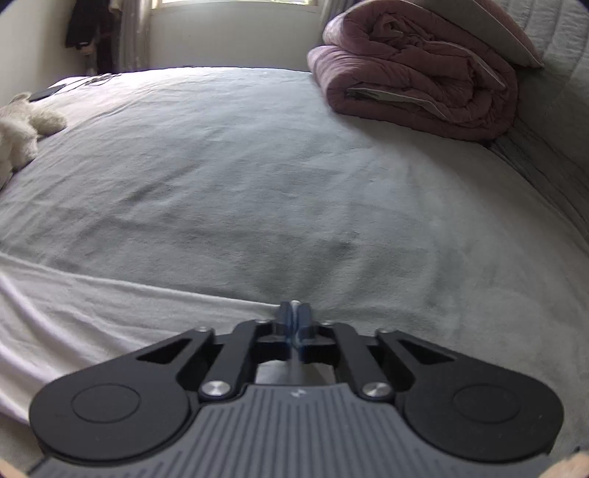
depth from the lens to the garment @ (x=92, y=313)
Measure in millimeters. Looks like 131 millimeters.
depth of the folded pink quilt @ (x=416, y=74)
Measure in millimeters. Looks like 475 millimeters.
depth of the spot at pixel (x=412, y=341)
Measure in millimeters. Looks like 79 millimeters.
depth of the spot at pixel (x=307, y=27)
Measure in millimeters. Looks like 1576 millimeters.
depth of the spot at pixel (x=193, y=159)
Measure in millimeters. Looks like 288 millimeters.
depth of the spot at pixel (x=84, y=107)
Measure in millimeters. Looks like 466 millimeters.
